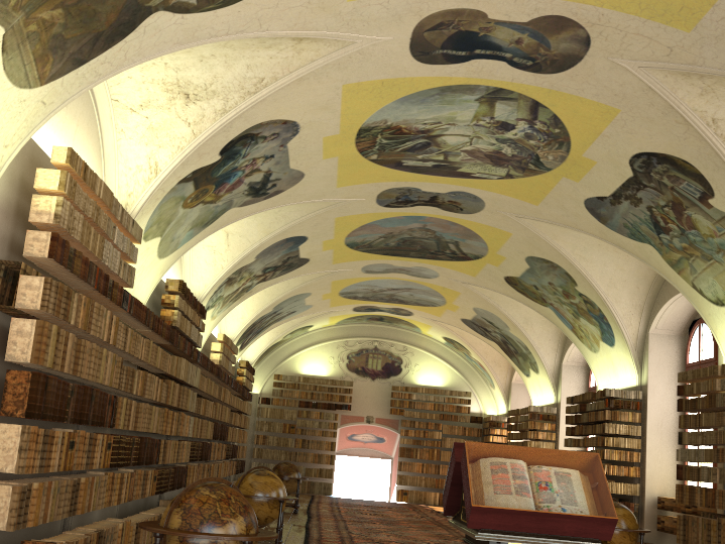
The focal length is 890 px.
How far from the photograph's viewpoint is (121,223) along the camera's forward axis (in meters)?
12.2

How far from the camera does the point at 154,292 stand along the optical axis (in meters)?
18.1

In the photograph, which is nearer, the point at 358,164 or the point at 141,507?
the point at 358,164

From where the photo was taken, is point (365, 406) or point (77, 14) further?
point (365, 406)

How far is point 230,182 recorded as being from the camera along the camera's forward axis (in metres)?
15.8

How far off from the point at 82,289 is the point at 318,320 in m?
25.5

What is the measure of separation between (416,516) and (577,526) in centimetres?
2106

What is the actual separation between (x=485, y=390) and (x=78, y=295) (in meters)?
30.2

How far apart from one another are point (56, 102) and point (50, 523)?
6155mm

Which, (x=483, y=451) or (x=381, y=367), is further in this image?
(x=381, y=367)

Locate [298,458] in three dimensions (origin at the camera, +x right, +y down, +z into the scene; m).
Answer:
(-2.66, 7.79, 37.23)

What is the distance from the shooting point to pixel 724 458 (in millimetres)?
14795

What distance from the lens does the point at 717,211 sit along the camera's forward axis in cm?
1473

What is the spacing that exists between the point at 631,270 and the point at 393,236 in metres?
6.14

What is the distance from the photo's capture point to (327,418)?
37594 millimetres

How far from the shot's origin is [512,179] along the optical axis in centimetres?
1780

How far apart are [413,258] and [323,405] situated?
13.5 m

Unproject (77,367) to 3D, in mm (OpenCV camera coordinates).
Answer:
(-3436, 1154, 10674)

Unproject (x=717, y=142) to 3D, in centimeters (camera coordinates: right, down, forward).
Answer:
(517, -188, 1318)

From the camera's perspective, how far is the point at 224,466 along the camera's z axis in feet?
92.5

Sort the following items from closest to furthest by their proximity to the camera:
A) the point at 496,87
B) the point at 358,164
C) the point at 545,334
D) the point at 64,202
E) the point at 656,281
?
the point at 64,202 → the point at 496,87 → the point at 358,164 → the point at 656,281 → the point at 545,334

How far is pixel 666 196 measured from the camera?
15.5 m

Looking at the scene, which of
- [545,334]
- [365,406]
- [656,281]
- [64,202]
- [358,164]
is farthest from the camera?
[365,406]
